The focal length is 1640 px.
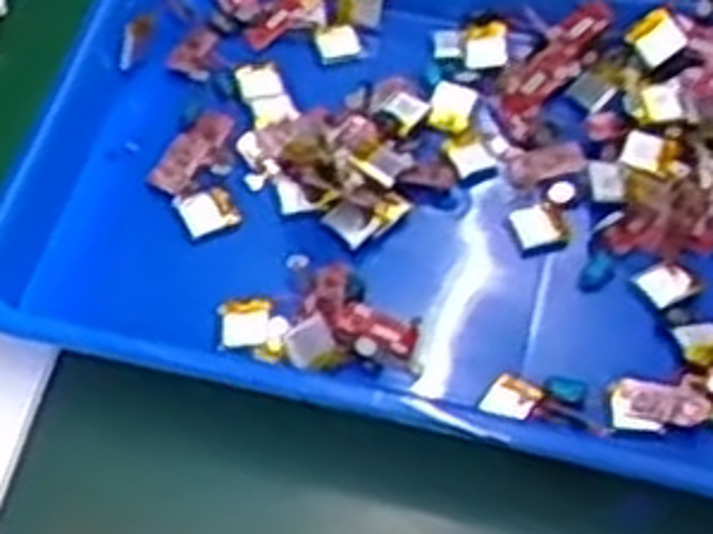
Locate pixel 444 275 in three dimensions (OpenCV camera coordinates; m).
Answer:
(0.034, 0.003, 0.641)

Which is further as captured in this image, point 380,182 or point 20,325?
point 380,182

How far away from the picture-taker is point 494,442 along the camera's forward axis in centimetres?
56.7

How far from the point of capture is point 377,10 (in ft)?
2.376

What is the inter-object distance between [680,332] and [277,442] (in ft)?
0.516

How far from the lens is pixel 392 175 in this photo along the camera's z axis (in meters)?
0.654

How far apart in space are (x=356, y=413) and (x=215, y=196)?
12.5 centimetres

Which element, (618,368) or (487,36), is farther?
(487,36)

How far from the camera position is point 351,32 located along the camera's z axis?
2.350ft

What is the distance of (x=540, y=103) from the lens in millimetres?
689

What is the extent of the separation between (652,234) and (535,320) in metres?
0.057

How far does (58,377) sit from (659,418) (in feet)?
0.708

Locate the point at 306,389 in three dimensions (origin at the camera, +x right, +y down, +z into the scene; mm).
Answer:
(-18, 43, 574)

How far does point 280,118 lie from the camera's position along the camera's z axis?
67.3cm

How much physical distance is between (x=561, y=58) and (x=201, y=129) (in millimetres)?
152

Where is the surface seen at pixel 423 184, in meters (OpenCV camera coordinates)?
(0.026, -0.033, 0.661)

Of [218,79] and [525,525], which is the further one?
[218,79]

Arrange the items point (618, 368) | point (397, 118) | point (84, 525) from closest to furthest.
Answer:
point (84, 525)
point (618, 368)
point (397, 118)

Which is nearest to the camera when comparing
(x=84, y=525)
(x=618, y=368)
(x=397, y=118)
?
(x=84, y=525)

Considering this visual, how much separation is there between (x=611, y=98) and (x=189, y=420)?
23.4cm

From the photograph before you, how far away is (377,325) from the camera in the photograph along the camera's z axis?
61.5 centimetres

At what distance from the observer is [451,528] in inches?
22.66

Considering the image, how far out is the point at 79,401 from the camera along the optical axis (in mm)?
574
